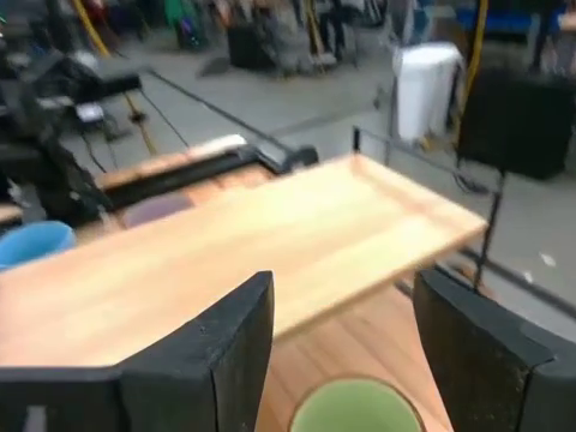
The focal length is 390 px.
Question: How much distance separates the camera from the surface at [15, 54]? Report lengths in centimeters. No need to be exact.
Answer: It's 49 centimeters away.

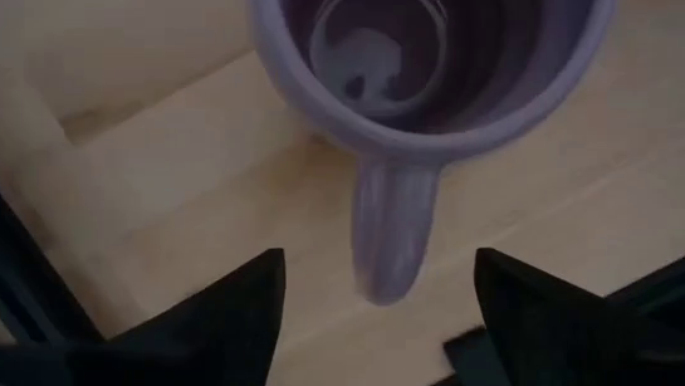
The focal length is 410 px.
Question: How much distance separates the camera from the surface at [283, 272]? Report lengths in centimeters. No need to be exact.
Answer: It's 11 centimeters away.

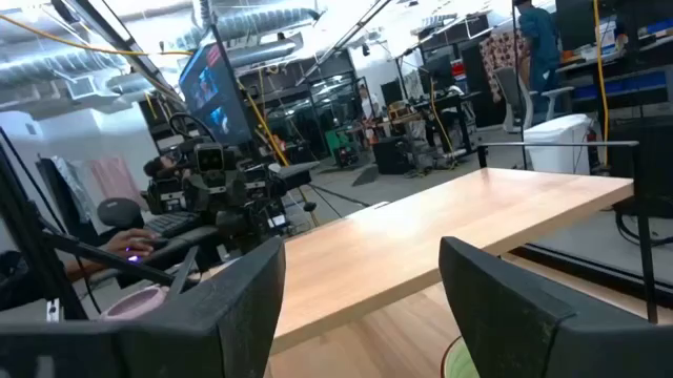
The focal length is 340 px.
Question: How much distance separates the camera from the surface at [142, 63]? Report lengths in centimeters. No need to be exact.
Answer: It's 352 centimeters away.

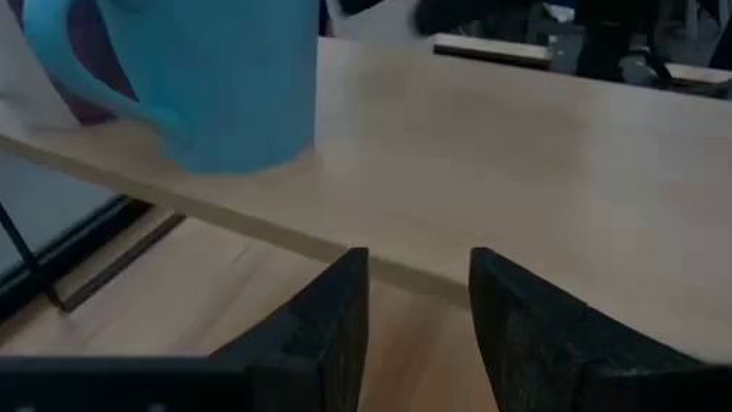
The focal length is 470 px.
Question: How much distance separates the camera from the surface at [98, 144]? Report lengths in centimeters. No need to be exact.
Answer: It's 22 centimeters away.

